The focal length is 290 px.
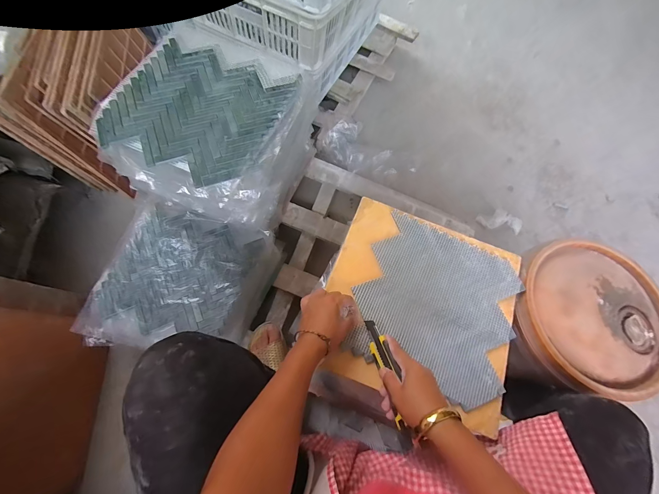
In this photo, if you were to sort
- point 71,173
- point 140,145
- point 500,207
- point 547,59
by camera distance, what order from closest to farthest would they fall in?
point 140,145 → point 71,173 → point 500,207 → point 547,59

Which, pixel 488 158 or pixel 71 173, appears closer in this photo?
pixel 71 173

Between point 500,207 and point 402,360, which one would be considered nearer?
point 402,360

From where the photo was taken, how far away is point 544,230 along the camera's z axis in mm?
961

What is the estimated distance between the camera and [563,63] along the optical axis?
127.2 centimetres

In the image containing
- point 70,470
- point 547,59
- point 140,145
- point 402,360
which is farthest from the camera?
point 547,59

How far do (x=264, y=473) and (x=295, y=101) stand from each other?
1.880 ft

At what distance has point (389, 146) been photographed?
98.6 cm

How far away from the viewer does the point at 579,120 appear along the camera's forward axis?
1.130m

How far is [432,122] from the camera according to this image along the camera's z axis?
105.8cm

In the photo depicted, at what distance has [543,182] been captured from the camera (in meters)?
1.013

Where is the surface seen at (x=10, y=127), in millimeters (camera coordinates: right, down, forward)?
(-616, -231, 564)

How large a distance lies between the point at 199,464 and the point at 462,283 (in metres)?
0.456

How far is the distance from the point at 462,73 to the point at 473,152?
0.380 meters

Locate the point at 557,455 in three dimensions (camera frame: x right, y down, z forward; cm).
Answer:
(29.0, 26.6, 37.1)

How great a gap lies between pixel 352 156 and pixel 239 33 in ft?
1.413

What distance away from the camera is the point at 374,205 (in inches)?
22.56

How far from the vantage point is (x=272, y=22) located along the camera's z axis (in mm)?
699

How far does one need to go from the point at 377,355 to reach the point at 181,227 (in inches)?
20.23

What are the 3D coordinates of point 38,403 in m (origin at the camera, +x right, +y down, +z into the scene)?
(-0.542, 0.292, 0.543)

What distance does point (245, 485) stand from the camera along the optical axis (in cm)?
24.9

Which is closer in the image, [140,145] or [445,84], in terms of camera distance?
[140,145]

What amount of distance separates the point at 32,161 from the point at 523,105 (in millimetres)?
1515
